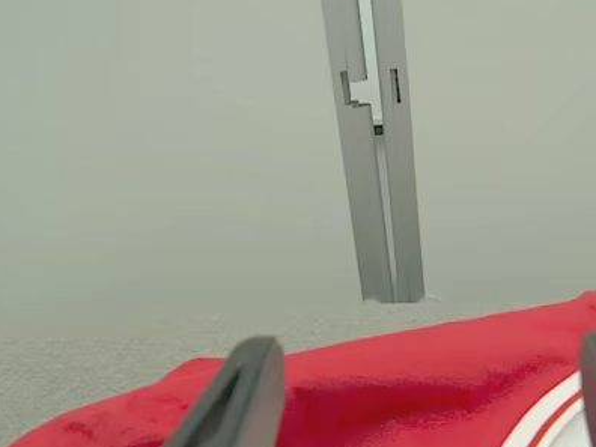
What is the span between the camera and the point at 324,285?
2.909 ft

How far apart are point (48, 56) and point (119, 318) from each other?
42.9 cm

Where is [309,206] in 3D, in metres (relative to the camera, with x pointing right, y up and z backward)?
(0.015, 0.017, -0.868)

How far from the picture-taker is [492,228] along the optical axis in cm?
81.3

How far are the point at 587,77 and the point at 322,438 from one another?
561 millimetres

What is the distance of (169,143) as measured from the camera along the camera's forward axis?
89.4 cm

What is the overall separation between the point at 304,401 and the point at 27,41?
0.721 meters

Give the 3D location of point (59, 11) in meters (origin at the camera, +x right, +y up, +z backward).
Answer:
(-0.257, 0.229, -0.881)

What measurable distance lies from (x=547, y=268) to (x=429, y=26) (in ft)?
0.957

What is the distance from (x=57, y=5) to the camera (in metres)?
0.879

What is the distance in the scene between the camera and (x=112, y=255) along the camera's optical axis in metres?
0.965

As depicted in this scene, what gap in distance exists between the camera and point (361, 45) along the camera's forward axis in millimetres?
799

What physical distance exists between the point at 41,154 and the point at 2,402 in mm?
524

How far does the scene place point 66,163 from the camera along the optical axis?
0.941 meters

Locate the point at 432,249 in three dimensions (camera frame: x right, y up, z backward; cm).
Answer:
(15.5, -3.0, -84.1)

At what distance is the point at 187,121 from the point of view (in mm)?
877

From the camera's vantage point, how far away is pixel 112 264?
969 millimetres
